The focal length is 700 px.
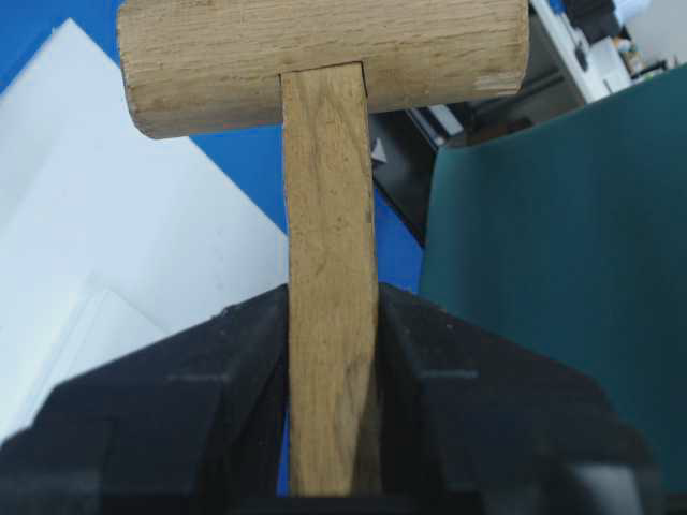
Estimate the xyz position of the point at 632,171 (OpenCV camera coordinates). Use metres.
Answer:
(0.189, -0.062, 0.448)

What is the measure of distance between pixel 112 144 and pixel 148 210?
0.04 metres

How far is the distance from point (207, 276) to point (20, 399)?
14.7 cm

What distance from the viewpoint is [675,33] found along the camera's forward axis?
2.24 metres

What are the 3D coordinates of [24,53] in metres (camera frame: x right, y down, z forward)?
(-0.171, -0.116, 0.377)

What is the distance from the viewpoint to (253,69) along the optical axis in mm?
145

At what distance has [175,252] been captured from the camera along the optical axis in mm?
413

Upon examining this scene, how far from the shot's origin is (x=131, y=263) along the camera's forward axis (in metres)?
0.38

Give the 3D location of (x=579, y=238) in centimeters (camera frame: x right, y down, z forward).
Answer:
(15.4, -1.9, 44.7)

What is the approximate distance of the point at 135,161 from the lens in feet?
1.36

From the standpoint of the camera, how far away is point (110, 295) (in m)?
0.36

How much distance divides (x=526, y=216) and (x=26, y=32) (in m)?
0.34

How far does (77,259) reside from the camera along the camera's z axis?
1.166ft

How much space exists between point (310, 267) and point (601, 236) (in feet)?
1.15

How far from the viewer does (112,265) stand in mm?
371

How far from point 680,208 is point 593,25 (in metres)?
1.73

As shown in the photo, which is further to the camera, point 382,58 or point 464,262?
point 464,262

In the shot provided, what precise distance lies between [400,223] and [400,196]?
31 mm

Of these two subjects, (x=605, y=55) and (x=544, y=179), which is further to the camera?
(x=605, y=55)

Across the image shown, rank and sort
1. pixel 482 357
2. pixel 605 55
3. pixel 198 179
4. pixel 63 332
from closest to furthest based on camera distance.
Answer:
pixel 482 357 < pixel 63 332 < pixel 198 179 < pixel 605 55

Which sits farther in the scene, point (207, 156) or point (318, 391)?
point (207, 156)

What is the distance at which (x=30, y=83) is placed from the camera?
373 mm

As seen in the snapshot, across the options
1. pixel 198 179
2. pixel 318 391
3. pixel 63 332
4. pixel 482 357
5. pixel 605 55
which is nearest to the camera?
pixel 482 357
